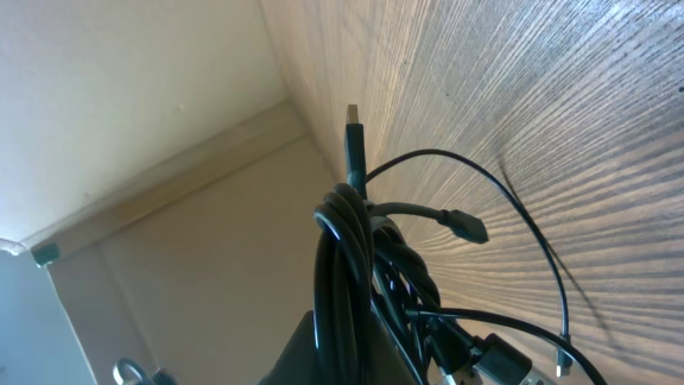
What is the depth value of the point at (634, 207)?
Answer:
About 16.6cm
From this vantage point, how far off is the point at (77, 240)?
Answer:
About 99.3cm
How far is the point at (678, 196) from where the picture was taken?
Answer:
About 14.5cm
So is the point at (399, 322) further from the camera than 6cm, would you say? Reply YES or NO.
Answer:
YES
Is the point at (667, 317) or is the point at (359, 339) the farther one from the camera?
Answer:
The point at (667, 317)
how far away is the point at (120, 130) from the camera in this shot
Answer:
About 79.9cm
How far is the point at (678, 196) away from the point at (77, 240)?
Answer:
About 118.1cm
